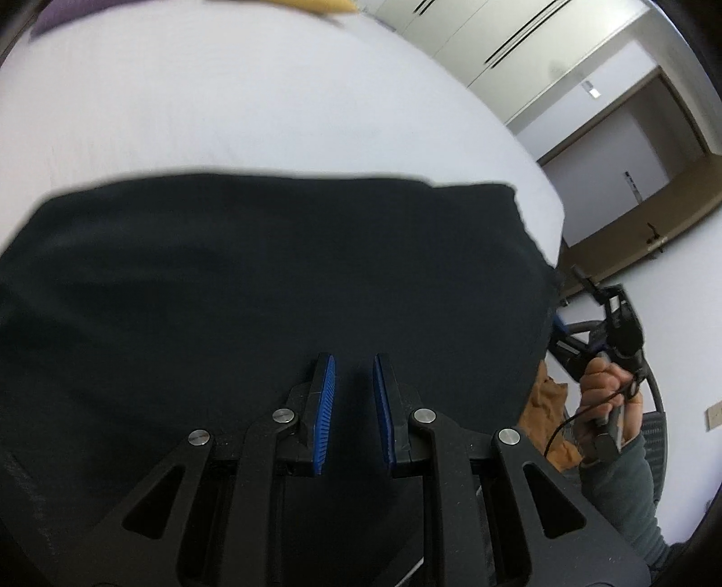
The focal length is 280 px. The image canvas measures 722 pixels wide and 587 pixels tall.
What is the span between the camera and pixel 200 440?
0.06 m

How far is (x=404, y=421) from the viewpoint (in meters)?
0.08

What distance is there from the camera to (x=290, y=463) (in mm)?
66

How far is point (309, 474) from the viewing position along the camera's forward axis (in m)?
0.07

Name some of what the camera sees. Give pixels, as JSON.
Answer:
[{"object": "black pants", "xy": [270, 289]}, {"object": "white bed", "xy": [225, 104]}, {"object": "doorway", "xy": [632, 149]}]

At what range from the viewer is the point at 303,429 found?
7.3 centimetres

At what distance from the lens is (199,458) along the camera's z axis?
0.06m
